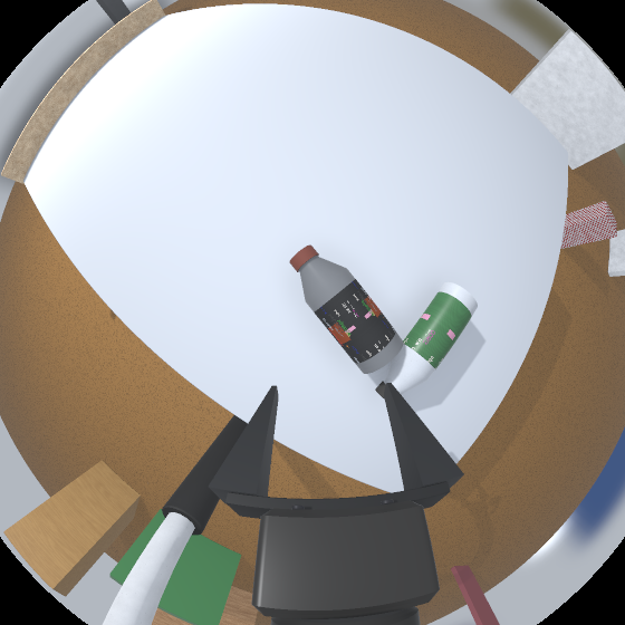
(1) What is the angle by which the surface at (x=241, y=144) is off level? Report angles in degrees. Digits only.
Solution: 0
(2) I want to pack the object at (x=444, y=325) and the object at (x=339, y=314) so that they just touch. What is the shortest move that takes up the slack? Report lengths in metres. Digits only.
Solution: 0.005
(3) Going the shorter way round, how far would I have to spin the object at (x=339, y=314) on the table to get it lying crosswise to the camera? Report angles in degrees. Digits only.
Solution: 51
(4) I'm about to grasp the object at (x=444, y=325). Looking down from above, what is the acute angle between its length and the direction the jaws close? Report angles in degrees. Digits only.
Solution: 51
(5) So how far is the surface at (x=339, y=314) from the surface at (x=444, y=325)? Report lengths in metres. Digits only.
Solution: 0.114
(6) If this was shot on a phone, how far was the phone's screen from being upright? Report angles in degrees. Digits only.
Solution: 87
